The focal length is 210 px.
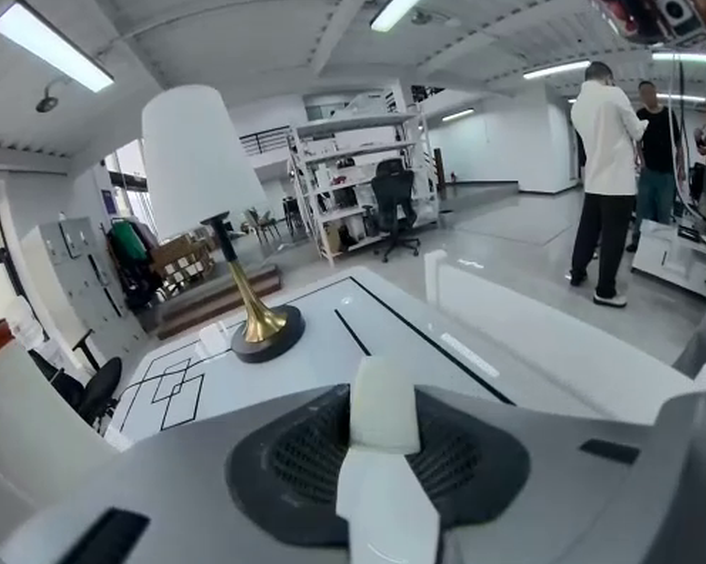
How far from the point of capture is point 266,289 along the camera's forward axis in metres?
2.725

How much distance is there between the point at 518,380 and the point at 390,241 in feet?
9.115

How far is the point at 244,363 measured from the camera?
314mm

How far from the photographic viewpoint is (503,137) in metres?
4.339

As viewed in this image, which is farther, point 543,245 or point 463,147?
point 463,147

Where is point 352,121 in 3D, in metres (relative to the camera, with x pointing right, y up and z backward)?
(-0.034, 2.161, -2.505)

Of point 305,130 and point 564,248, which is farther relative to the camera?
point 305,130

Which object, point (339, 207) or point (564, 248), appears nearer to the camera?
point (564, 248)

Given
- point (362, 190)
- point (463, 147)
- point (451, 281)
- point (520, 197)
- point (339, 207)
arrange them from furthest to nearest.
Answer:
point (463, 147), point (520, 197), point (339, 207), point (362, 190), point (451, 281)

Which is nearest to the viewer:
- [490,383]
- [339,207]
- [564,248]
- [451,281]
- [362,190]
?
[490,383]

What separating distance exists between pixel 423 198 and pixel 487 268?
1742mm

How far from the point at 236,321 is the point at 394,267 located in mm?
2186

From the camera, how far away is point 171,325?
236.8 cm

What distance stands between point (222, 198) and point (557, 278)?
2347 mm

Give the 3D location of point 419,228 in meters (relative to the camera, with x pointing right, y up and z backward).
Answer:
(1.148, 0.937, -3.577)

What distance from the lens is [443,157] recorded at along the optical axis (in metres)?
6.132

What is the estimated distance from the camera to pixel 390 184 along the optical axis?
2.261 m

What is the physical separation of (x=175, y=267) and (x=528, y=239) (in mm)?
5145

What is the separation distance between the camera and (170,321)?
2.457 meters

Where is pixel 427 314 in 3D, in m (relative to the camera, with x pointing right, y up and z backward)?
(0.116, -0.050, -0.321)

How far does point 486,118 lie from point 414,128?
11.583 feet

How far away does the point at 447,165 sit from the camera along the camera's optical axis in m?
6.180

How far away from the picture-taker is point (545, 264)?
1.703 m
